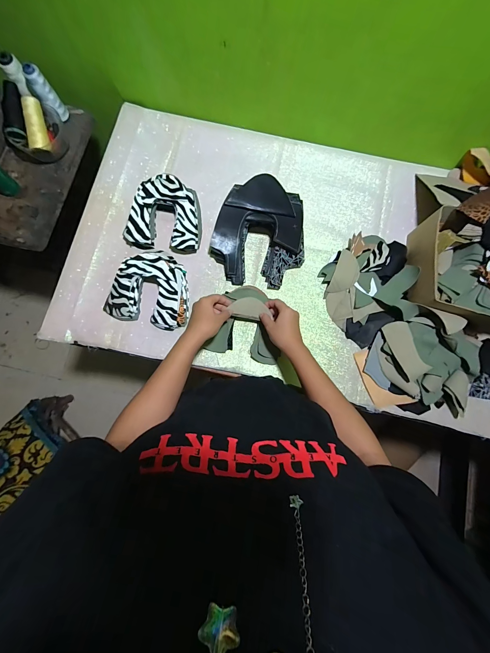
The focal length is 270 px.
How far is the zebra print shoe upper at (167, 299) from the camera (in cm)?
59.6
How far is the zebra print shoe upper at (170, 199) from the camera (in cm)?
61.6
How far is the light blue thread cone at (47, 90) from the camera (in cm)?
64.0
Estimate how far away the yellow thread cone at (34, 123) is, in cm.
63.2
